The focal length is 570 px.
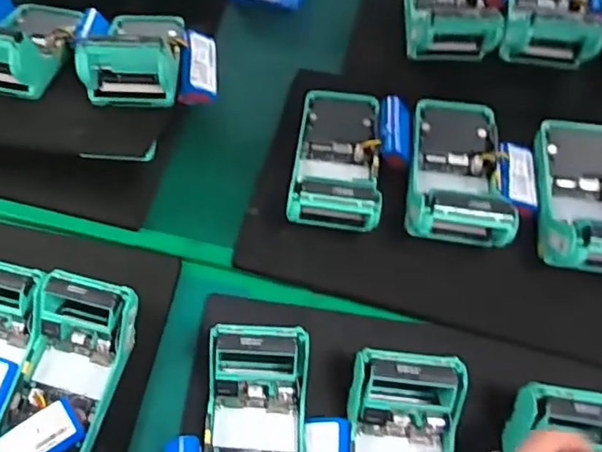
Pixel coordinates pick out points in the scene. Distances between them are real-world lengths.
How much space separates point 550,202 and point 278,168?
0.810ft

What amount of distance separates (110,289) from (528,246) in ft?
1.186

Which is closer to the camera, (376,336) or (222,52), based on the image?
(376,336)

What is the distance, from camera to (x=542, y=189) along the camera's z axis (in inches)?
22.34

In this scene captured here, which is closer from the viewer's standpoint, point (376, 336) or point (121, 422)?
point (121, 422)

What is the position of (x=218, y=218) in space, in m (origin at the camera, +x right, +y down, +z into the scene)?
(-0.081, -0.006, 0.540)

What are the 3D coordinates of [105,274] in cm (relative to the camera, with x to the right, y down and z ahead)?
(-18.5, 4.6, 51.1)

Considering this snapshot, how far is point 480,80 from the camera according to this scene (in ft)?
2.162

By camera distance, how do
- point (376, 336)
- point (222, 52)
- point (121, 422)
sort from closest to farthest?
point (121, 422) → point (376, 336) → point (222, 52)

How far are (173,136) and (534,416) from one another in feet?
1.335

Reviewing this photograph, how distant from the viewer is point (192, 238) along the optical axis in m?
0.532

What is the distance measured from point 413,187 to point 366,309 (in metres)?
0.123

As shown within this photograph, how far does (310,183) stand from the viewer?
487 millimetres

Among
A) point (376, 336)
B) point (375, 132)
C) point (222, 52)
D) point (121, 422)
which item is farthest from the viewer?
point (222, 52)

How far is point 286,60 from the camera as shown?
68.1cm

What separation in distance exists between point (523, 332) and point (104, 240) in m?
0.386

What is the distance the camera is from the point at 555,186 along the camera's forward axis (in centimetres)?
57.8

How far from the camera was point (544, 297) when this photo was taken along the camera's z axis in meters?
0.523

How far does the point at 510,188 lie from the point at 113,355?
0.385 metres

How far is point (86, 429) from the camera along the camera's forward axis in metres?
0.420

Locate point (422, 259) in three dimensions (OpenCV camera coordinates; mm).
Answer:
(106, 32, 541)

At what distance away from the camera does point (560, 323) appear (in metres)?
0.518

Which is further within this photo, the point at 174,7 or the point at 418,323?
the point at 174,7
